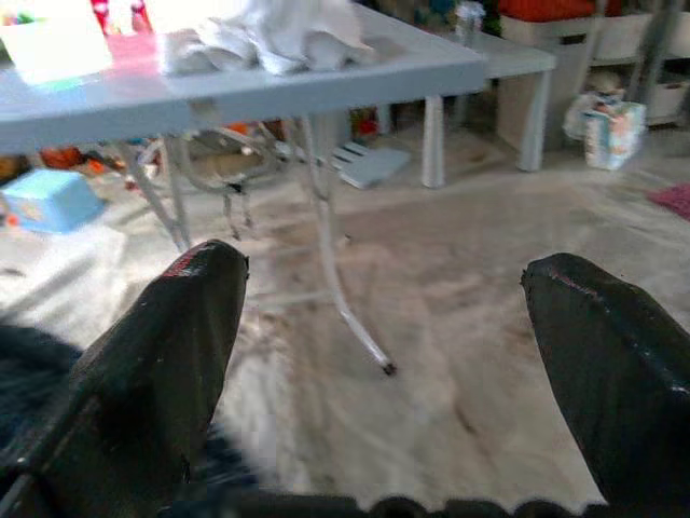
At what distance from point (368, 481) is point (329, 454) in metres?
0.094

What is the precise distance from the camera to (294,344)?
3.669ft

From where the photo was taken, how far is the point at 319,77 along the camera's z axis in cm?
55.0

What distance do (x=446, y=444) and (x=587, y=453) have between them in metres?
0.871

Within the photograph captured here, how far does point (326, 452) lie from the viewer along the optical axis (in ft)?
2.878

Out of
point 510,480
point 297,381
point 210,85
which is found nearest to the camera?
point 210,85

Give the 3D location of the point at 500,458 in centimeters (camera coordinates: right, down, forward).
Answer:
(30.0, 38.9, 83.5)

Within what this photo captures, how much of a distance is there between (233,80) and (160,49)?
147mm

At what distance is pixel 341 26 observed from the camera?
1.834ft

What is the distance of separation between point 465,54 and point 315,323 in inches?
30.50

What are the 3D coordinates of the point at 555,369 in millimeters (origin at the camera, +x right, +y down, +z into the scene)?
(43, 24, 89)

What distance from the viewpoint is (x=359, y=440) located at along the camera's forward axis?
0.890 meters

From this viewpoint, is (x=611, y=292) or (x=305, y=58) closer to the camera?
(x=611, y=292)

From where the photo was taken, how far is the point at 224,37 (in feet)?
1.974

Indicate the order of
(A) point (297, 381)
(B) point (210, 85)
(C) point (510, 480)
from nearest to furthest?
1. (B) point (210, 85)
2. (C) point (510, 480)
3. (A) point (297, 381)

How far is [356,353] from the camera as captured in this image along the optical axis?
1.075 metres

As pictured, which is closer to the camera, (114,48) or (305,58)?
(305,58)

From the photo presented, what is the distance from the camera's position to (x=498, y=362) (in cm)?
101.5

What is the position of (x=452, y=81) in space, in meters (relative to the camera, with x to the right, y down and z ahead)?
(0.144, -0.232, 0.582)

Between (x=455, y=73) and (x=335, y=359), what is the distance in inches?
28.18

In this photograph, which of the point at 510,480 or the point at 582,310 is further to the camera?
the point at 510,480

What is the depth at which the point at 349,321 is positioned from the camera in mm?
1065

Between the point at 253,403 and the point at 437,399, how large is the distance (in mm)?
409
